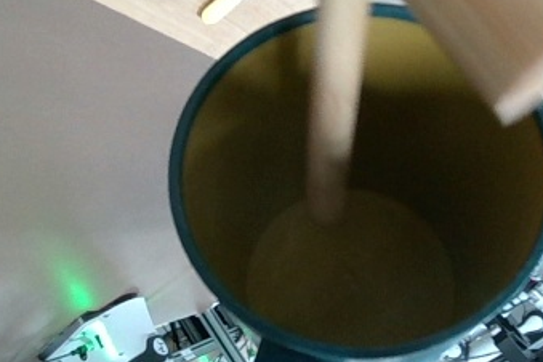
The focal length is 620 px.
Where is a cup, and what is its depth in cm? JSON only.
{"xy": [450, 176], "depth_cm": 16.4}
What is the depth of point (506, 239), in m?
0.143
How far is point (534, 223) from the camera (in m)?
0.127
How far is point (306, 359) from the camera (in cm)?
12.7
